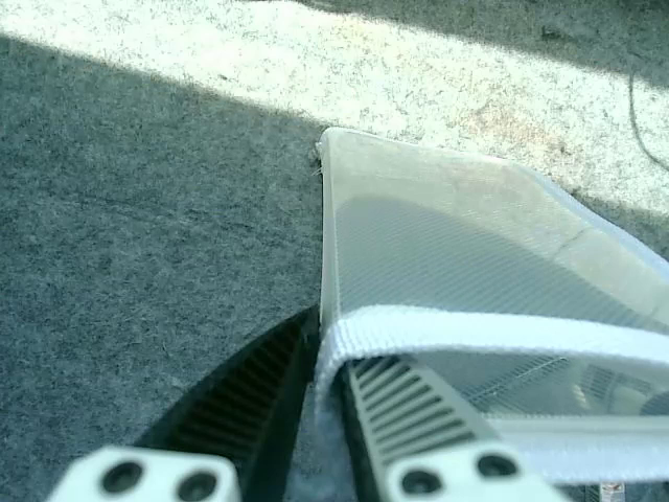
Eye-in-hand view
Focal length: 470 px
- Checking: how far is the surface at (349,110) from my camera right now?
- 297 mm
- Depth of the surface at (605,81) from the viewer?
- 302 mm
- Depth estimate for the surface at (41,55), please.
- 293 mm
- How far from the camera would you say the surface at (89,208) is?
- 290 mm
- Depth of the surface at (121,81) from the viewer?
- 294 mm
- Guess how far the surface at (310,301) is from the lens.
- 294 mm
